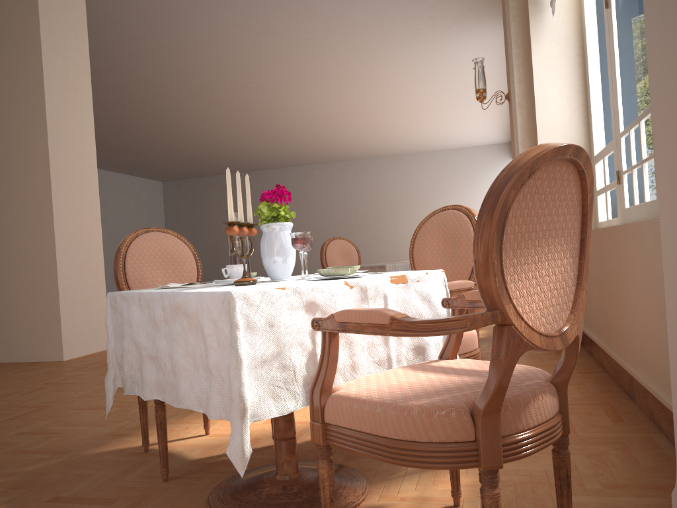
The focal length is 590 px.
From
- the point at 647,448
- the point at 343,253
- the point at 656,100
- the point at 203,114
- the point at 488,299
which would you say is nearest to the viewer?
the point at 656,100

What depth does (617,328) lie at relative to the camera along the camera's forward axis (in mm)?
2876

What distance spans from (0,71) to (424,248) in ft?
15.6

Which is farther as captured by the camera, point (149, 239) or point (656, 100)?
point (149, 239)

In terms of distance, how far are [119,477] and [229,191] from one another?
4.02ft

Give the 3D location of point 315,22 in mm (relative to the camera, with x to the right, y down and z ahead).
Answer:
(-313, -3276, 8041)

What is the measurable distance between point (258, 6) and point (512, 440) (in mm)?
7343

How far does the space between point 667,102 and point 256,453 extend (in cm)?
197

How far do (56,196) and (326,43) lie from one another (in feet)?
16.6

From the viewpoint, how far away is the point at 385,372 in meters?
1.52

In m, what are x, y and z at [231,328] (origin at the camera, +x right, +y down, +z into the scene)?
(-0.24, 0.15, 1.33)

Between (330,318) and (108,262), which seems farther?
(108,262)

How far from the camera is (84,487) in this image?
80.7 inches

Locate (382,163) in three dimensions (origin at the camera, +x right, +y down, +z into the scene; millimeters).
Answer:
(1445, -3223, 19273)

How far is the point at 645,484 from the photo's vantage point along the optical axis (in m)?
1.75

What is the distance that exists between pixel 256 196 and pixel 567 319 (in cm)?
1961

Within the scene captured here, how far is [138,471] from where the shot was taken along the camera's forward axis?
7.11ft

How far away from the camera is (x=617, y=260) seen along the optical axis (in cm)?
277

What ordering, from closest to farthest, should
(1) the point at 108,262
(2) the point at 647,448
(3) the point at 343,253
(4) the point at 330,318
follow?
(4) the point at 330,318
(2) the point at 647,448
(3) the point at 343,253
(1) the point at 108,262

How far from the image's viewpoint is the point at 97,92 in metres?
10.5

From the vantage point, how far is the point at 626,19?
2.95m

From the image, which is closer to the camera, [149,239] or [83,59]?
[149,239]

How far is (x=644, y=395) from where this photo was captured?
2424 millimetres
